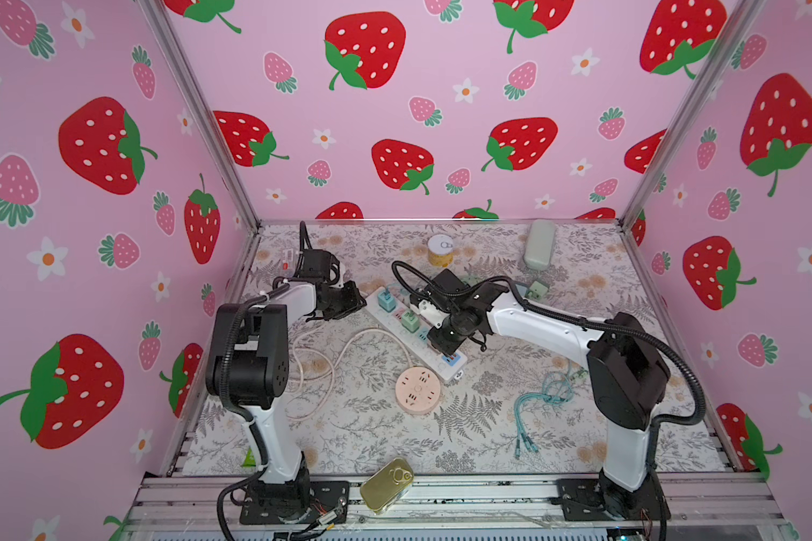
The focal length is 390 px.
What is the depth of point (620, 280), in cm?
110.3
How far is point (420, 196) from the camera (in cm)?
120.2
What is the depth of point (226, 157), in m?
1.07
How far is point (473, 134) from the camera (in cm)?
105.1
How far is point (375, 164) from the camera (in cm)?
112.2
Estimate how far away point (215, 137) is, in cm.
100.9
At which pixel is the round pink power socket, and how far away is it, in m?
(418, 389), 0.873 m
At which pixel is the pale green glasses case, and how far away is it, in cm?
(540, 239), 116.2 cm
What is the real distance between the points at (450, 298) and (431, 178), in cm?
54.1
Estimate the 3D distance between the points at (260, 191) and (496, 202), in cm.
72.3
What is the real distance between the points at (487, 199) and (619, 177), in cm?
38.7
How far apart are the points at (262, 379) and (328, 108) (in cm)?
71.7
